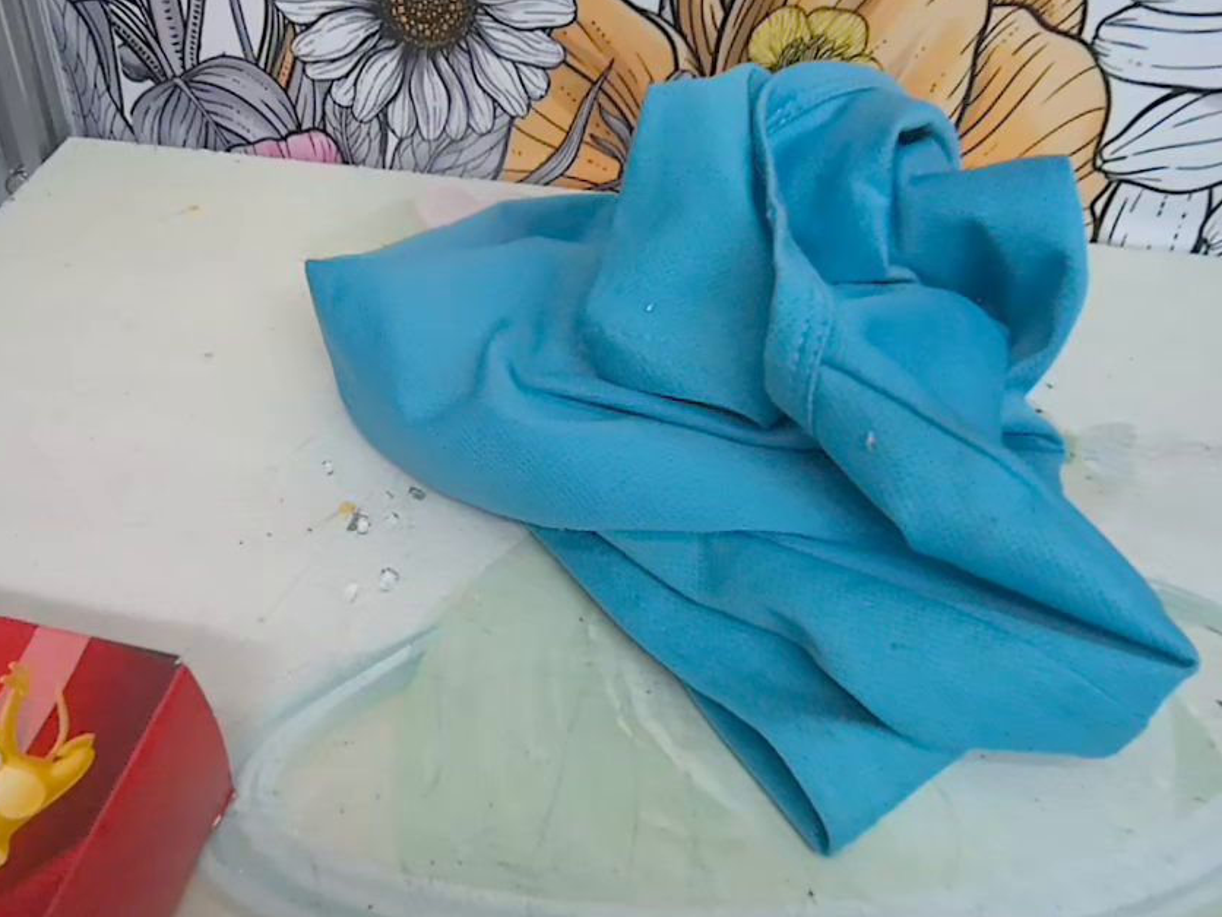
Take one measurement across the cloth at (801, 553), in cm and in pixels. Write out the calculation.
Actual span: about 17.8 cm
Endpoints: (644, 110), (891, 806)
Apparent span = sqrt((891 - 644)^2 + (806 - 110)^2) = 739 px
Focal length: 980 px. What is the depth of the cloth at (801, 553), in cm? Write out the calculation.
Depth = focal length * actual span / apparent span = 980 * 17.8 / 739 = 23.6 cm
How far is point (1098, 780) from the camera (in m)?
0.231
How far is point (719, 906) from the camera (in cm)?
20.6
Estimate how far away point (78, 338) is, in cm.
33.4
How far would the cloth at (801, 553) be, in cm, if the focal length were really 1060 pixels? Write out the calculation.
Depth = focal length * actual span / apparent span = 1060 * 17.8 / 739 = 25.5 cm
